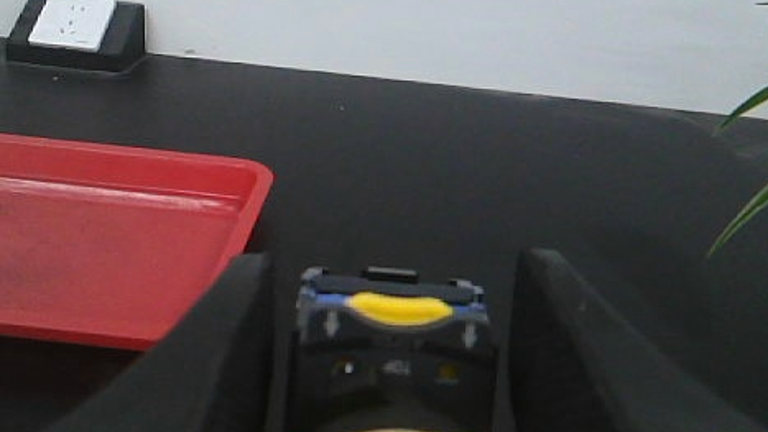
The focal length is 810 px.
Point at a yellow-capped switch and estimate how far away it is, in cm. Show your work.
Location: (392, 309)
Edges: (349, 306), (450, 314)
Span in pixels = √((450 - 349)² + (314 - 306)²) = 101 px
Actual span ≈ 1.4 cm
Depth = focal length × actual span / span in pixels = 810 × 1.4 / 101 = 11.2 cm
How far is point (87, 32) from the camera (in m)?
1.026
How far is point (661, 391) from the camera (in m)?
0.082
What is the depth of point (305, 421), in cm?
10.1
